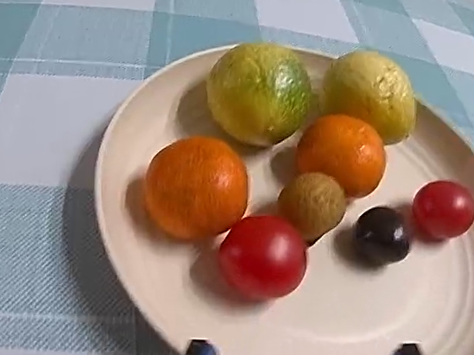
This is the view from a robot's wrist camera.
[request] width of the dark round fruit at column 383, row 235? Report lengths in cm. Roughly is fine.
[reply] ~3 cm
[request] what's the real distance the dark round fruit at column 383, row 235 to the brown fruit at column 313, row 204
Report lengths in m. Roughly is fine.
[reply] ~0.04 m
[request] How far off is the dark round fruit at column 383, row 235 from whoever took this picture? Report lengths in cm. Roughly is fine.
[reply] ~21 cm
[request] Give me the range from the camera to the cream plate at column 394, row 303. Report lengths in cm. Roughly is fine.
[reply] ~22 cm
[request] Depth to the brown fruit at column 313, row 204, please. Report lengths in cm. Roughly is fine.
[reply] ~20 cm
